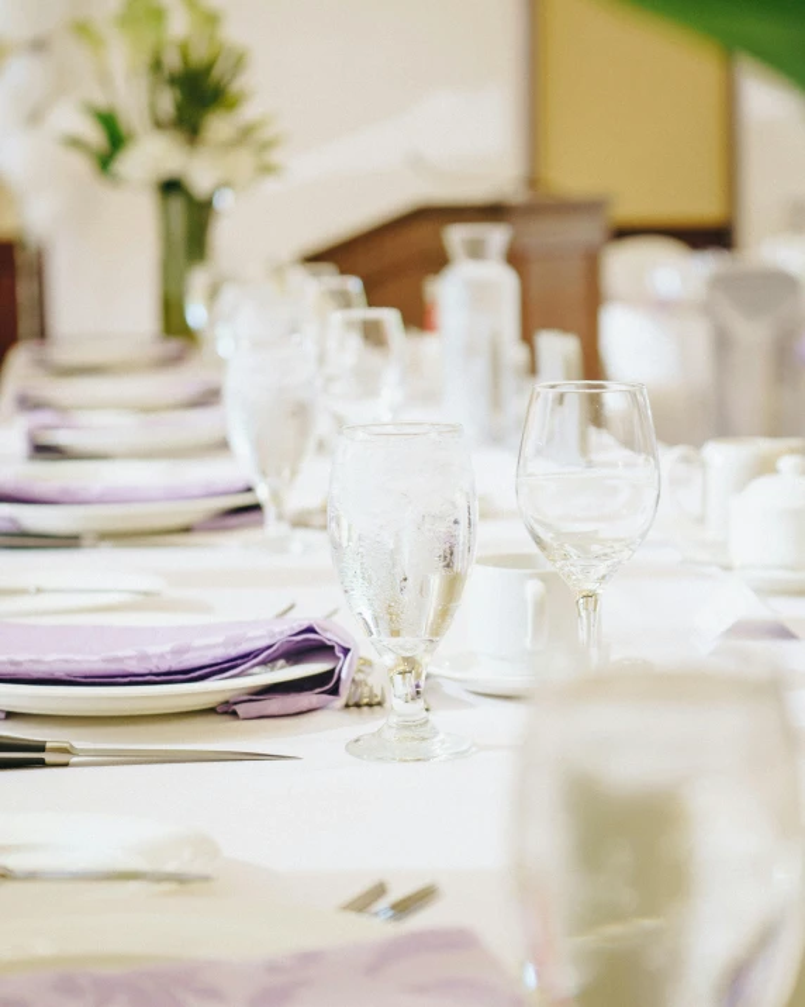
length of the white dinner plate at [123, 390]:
0.8 ft
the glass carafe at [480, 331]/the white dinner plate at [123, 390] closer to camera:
The glass carafe
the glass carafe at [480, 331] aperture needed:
0.3 ft
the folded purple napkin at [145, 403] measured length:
0.8 ft
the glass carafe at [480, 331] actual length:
0.7 ft
